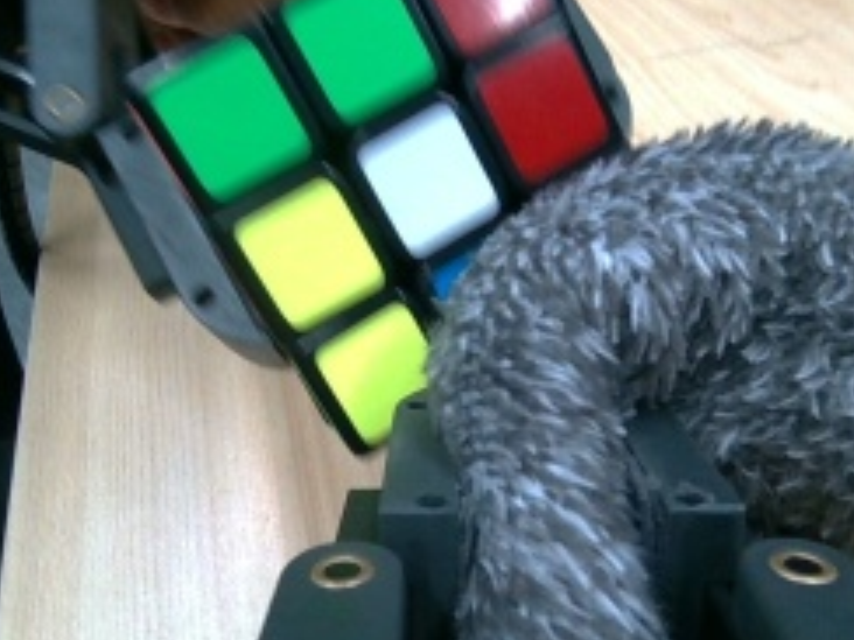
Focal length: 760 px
Operator: For my lab report, what is the width of the cube?
Robot: 1.8 cm
Operator: What distance separates the cloth located at (x=775, y=361) from the cube located at (x=390, y=183)?
A. 7.0 cm B. 59.1 cm C. 29.1 cm D. 14.3 cm
Robot: A.
Operator: What's the depth to the cloth?
A. 2.6 cm B. 1.5 cm C. 4.6 cm D. 7.9 cm
Robot: D.
